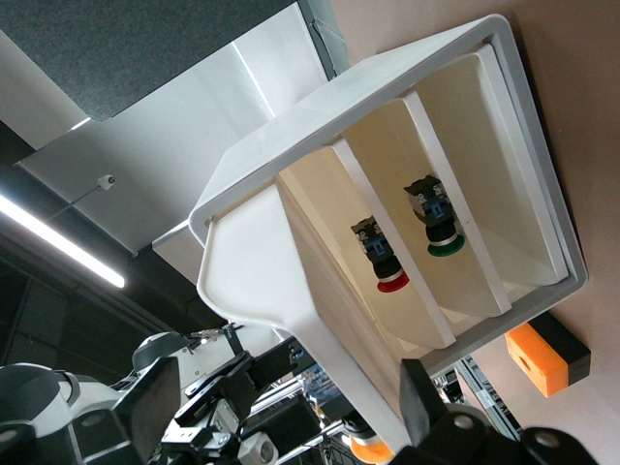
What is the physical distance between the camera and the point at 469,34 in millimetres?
278

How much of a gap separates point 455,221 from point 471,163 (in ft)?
0.23

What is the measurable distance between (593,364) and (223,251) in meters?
0.49

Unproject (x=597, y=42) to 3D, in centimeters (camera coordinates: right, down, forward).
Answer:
(17.7, -12.1, 23.2)

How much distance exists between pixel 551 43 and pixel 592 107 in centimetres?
5.3

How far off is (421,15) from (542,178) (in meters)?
0.22

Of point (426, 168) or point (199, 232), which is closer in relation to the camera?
point (199, 232)

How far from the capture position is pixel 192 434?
10.85 inches

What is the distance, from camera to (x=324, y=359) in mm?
178

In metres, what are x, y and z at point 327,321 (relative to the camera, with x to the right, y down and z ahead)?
(0.007, 0.040, 0.176)

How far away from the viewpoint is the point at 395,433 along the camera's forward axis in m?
0.21

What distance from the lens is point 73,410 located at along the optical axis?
337mm

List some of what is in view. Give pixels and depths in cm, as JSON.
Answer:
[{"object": "red button", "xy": [380, 257], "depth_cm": 38.9}, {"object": "green button", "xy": [436, 218], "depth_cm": 36.8}]

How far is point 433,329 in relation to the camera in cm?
40.4

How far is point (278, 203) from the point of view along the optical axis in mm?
274

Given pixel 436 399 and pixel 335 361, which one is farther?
pixel 335 361

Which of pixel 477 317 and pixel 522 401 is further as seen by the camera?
pixel 522 401

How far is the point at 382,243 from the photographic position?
0.38 meters
